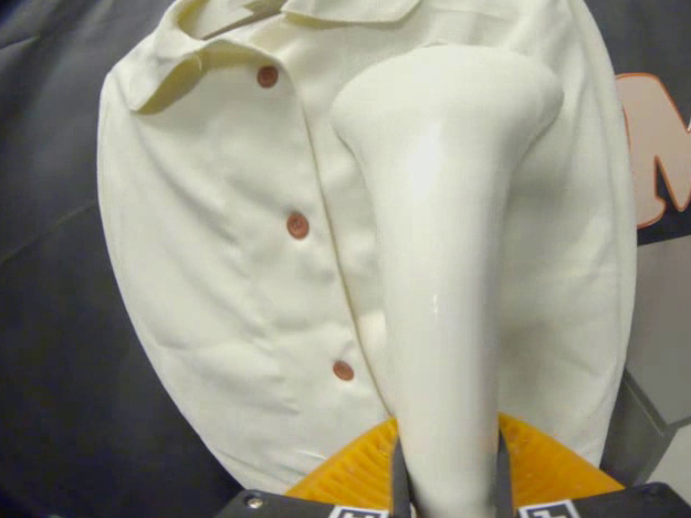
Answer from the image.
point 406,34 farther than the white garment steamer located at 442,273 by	6.3 centimeters.
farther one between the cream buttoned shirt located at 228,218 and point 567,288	The cream buttoned shirt located at 228,218.
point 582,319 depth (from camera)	16.8 centimeters.
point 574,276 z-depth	16.5 centimeters.
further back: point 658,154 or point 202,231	Point 658,154.
